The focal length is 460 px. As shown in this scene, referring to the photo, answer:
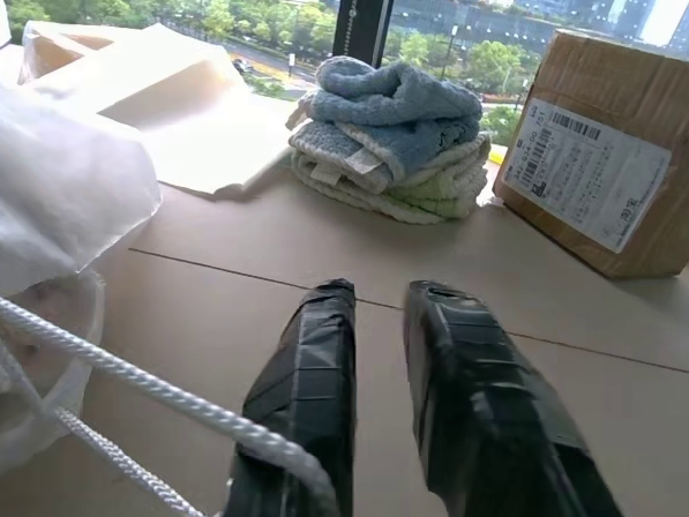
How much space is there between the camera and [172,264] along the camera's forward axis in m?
0.23

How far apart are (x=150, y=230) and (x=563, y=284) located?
0.25 meters

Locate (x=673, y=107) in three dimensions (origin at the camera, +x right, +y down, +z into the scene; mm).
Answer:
(184, -84, 257)

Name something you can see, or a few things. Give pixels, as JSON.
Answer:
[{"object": "white drawstring cord", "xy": [105, 361]}]

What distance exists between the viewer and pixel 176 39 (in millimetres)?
425

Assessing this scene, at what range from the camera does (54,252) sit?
0.14 metres

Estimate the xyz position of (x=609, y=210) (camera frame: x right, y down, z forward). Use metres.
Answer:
(0.168, -0.030, 0.290)

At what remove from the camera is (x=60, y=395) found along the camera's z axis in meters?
0.13

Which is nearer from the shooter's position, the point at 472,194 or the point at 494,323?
the point at 494,323

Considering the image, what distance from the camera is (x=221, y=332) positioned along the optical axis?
0.19m

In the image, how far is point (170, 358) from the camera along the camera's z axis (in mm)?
176

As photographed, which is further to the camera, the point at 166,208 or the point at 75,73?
the point at 75,73

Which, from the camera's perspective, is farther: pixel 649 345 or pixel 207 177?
pixel 207 177

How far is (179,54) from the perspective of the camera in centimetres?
40.8

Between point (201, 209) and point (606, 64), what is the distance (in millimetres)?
273

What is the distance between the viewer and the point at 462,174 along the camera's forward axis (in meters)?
0.33

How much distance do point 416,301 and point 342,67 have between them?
0.31 m
